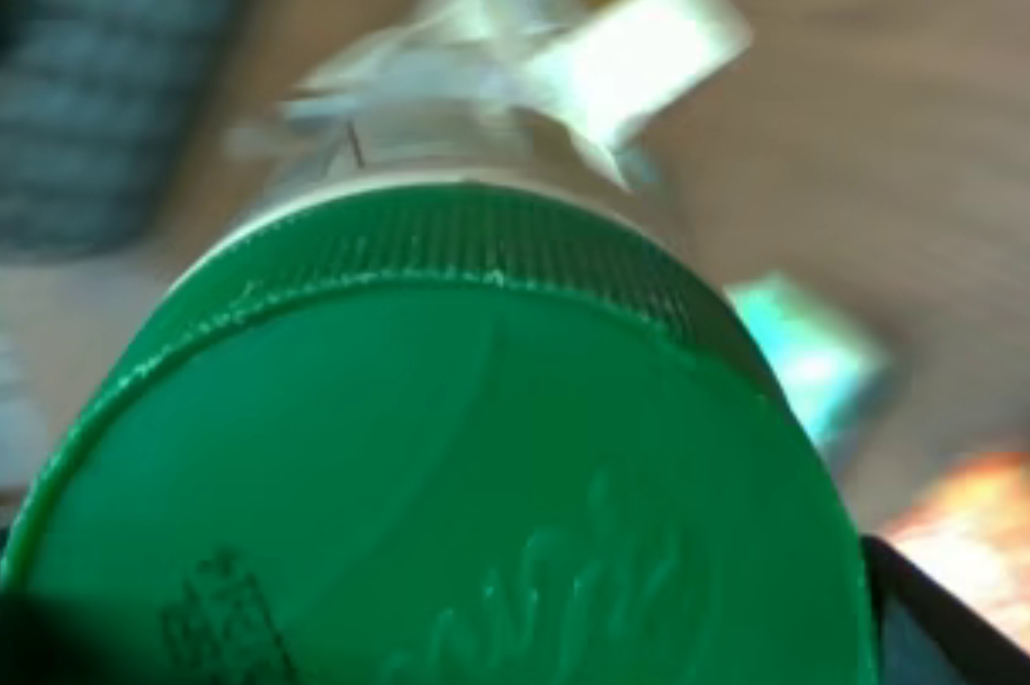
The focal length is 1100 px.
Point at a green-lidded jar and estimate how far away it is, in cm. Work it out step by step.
Pixel: (437, 561)
Edges: (32, 492), (835, 492)
Size in the image = 835 - 32 = 803 px
True size ≈ 5.6 cm
Distance from the camera = focal length × true size / size in the image = 1100 × 5.6 / 803 = 7.7 cm
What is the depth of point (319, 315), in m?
0.074
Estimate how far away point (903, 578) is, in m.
0.081
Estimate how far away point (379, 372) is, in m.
0.074
